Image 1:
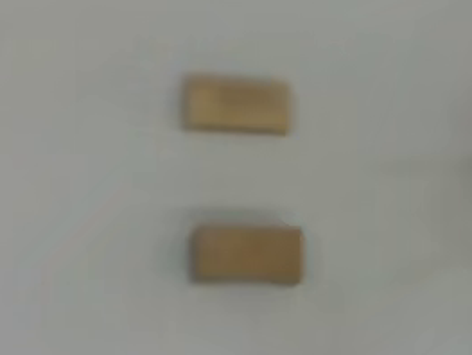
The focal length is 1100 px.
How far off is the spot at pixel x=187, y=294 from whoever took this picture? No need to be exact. ~25 inches
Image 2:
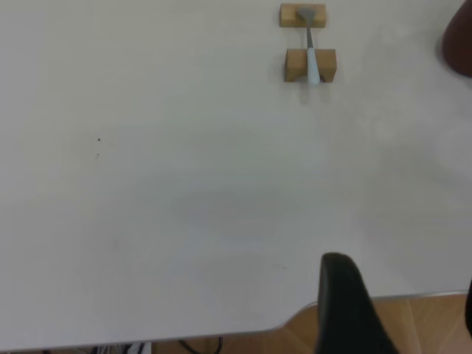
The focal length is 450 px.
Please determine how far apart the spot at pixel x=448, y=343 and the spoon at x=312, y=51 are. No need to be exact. ~40 inches
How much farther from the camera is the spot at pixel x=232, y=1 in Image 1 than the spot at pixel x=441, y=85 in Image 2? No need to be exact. 4 inches
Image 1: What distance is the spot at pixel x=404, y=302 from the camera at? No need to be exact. ~25 inches
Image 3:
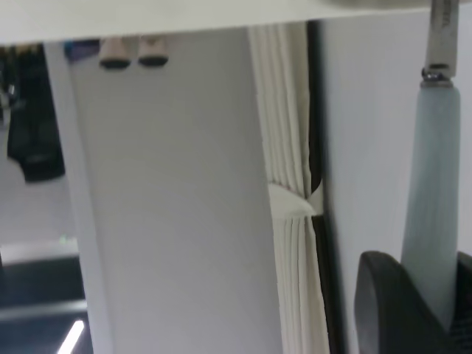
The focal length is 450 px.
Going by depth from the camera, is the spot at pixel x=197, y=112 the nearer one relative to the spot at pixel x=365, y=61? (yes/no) no
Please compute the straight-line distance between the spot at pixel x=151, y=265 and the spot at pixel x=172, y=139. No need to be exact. ~13 inches
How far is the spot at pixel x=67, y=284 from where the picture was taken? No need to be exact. ~111 inches
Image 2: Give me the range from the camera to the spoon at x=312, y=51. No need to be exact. ~22 inches
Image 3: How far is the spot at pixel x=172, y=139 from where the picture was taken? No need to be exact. ~44 inches
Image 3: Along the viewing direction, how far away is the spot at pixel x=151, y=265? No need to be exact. ~45 inches
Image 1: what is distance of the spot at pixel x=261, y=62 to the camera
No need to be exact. ~27 inches
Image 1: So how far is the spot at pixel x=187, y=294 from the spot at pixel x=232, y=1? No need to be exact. ~7 inches
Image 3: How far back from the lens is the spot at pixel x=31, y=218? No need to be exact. ~98 inches
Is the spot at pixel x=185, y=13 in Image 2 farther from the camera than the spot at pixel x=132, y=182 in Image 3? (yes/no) no
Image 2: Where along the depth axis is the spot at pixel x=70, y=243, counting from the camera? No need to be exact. ~19 inches
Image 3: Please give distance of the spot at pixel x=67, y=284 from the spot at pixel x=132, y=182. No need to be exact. ~78 inches
